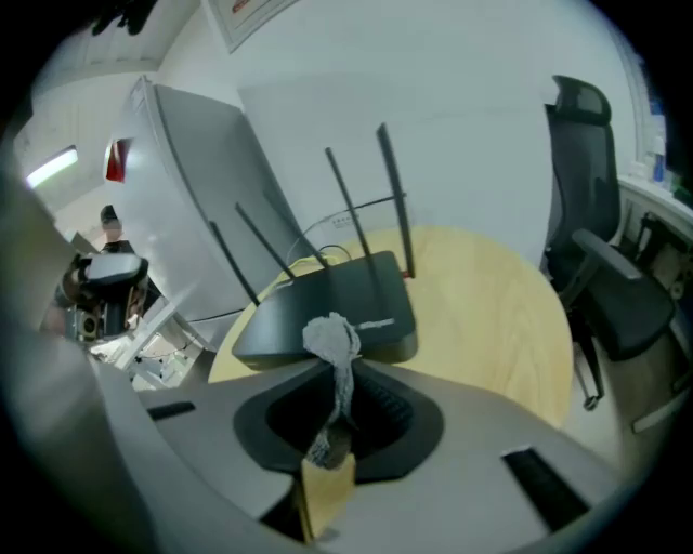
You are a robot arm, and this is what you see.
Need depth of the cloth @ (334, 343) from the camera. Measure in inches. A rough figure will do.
Around 4 in.
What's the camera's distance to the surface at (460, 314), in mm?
173 mm, roughly.
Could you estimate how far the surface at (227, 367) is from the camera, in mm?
About 227 mm from the camera.
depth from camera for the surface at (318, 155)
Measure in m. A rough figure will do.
Close to 0.44 m.
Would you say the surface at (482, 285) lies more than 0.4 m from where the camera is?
no
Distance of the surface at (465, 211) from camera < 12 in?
no
